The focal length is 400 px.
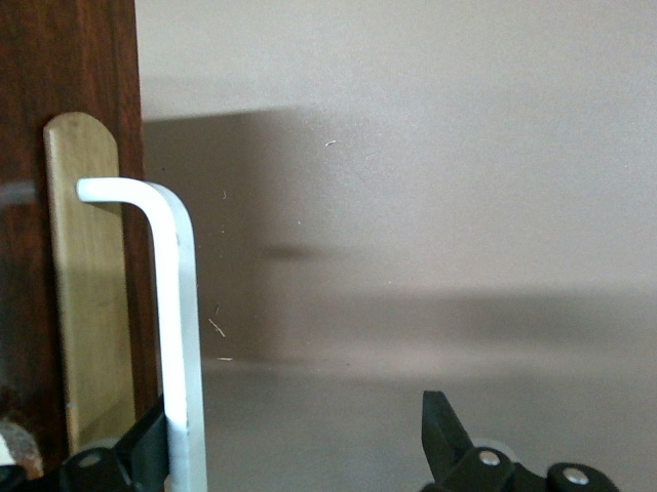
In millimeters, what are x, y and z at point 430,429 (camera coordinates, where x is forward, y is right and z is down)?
(135, 34, 61)

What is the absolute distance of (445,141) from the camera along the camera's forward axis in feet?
0.797

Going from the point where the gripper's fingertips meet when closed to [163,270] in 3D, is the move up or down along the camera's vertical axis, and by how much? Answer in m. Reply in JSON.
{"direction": "up", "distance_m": 0.057}

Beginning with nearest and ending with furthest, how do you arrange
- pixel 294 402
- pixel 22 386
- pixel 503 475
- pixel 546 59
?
pixel 503 475, pixel 22 386, pixel 546 59, pixel 294 402

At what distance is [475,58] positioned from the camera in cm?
23.5

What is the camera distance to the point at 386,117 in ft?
0.813

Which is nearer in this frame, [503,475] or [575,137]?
[503,475]

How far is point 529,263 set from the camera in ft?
0.790

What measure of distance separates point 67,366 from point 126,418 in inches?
1.31

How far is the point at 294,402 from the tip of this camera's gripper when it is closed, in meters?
0.123

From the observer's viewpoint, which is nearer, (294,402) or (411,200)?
(411,200)

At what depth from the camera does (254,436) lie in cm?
28.6

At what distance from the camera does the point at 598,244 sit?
233mm

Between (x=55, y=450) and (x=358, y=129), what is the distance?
21.6 centimetres

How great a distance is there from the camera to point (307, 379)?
274mm

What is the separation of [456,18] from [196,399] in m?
0.245

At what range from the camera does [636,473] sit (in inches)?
9.49

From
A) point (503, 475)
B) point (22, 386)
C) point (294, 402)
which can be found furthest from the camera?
point (294, 402)

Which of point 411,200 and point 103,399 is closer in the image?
point 103,399

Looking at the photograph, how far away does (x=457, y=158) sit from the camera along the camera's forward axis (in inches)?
9.55

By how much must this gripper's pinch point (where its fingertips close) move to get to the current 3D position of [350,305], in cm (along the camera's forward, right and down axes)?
(9.9, 2.3, -2.5)

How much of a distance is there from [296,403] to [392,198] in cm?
15.6

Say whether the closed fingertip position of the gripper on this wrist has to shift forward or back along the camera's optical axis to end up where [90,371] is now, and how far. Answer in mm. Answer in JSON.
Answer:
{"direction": "back", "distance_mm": 31}

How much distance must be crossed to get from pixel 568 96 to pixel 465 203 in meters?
0.083

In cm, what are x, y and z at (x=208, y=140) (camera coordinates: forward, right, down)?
(27.0, -8.3, -7.5)

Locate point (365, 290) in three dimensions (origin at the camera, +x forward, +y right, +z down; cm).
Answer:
(26.1, 2.2, 2.6)

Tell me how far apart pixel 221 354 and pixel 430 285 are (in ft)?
0.505
